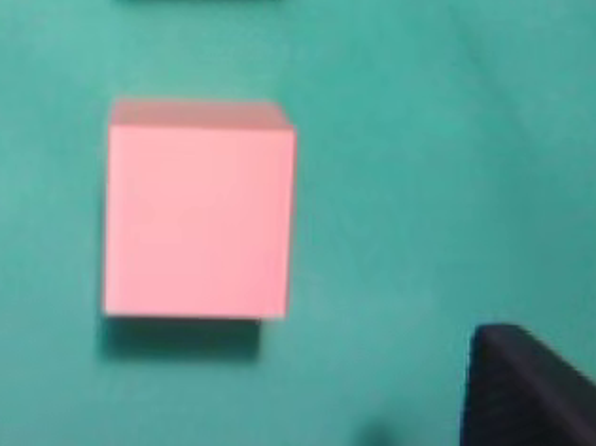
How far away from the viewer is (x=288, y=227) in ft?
0.480

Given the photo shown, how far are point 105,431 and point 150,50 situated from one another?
0.246 feet

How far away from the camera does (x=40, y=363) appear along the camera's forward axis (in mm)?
178

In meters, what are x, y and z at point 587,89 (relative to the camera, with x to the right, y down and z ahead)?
(0.054, -0.025, 0.178)

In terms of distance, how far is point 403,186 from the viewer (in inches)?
7.03

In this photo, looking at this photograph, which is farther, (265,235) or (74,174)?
(74,174)

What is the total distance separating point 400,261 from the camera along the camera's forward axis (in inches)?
7.20

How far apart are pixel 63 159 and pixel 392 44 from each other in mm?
64

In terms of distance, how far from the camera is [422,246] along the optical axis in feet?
0.599

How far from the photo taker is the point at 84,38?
0.161 meters

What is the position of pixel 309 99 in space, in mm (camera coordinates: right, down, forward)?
(2, -23, 171)

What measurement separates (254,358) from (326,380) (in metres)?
0.015

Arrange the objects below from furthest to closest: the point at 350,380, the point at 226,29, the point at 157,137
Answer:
the point at 350,380, the point at 226,29, the point at 157,137

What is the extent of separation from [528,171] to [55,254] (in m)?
0.090

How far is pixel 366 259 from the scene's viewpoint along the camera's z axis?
18.2cm

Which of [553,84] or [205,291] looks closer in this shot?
[205,291]

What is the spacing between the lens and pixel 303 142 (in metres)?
0.173

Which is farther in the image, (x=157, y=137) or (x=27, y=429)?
(x=27, y=429)

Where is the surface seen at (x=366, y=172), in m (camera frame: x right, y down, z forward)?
(0.013, -0.009, 0.177)

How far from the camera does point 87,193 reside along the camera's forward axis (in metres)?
0.170

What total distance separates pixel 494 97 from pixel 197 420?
8.4 cm

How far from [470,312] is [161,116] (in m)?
0.076

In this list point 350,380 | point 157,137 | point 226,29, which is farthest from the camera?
point 350,380
